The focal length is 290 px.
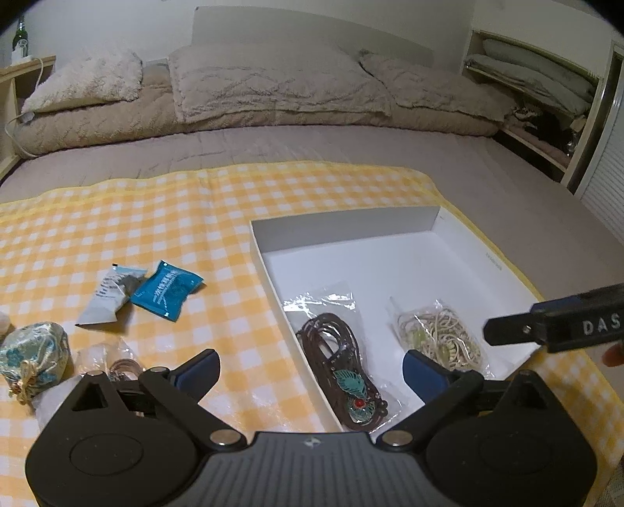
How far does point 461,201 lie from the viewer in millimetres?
591

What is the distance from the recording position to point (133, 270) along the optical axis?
296 millimetres

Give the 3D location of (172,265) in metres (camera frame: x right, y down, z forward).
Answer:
(-0.176, -0.024, 0.336)

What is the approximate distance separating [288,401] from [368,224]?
27.2cm

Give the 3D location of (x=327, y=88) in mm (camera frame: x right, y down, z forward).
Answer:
(50, -632, 780)

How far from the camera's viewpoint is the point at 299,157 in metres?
0.60

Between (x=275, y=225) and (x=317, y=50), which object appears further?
(x=317, y=50)

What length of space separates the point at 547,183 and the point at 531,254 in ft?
2.52

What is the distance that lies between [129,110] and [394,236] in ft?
2.49

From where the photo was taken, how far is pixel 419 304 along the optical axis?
1.122 feet

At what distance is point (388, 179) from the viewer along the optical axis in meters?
0.58

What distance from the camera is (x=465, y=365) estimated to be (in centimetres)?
24.8

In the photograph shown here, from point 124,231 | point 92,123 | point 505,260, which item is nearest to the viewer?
point 124,231

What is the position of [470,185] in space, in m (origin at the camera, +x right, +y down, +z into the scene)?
(0.432, -0.272, 0.674)

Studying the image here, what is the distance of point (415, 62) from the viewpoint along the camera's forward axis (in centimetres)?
109.3

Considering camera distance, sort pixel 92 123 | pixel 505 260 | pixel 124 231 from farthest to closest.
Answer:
pixel 92 123 > pixel 505 260 > pixel 124 231

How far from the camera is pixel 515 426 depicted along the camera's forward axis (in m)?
0.05

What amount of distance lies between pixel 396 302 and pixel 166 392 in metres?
0.30

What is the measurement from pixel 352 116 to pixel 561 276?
775 millimetres

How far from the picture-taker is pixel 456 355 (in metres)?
0.25

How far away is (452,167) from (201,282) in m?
0.77

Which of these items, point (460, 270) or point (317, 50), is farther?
point (317, 50)

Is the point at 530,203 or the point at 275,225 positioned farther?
the point at 530,203
